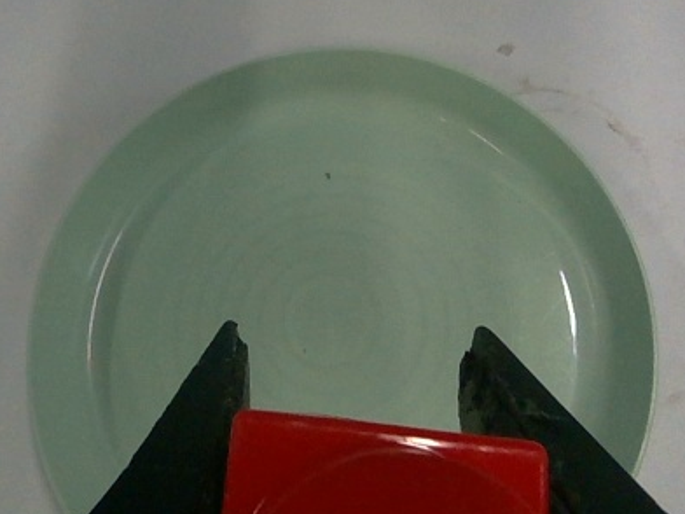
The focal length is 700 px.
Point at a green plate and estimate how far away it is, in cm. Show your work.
Location: (339, 228)
Endpoints: (33, 302), (633, 245)
Size in pixels = √((633 - 33)² + (302 - 245)²) = 603 px
True size ≈ 19.8 cm
Depth = focal length · true size / size in pixels = 700 · 19.8 / 603 = 23.0 cm
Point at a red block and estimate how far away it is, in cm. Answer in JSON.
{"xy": [383, 507], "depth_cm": 6.2}
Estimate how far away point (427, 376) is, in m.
0.213
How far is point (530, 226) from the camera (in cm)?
22.9
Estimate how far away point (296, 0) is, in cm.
29.1
